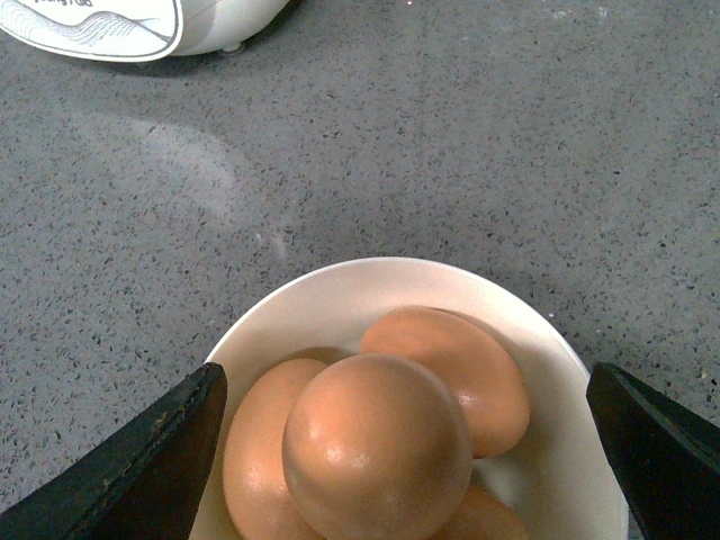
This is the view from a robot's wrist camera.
[INFO] estimated depth of pixel 642,435 (inches): 3
[INFO] farther of pixel 80,440 and pixel 684,419: pixel 80,440
[INFO] depth gap pixel 87,347 vs the egg at pixel 378,449 (inches): 4
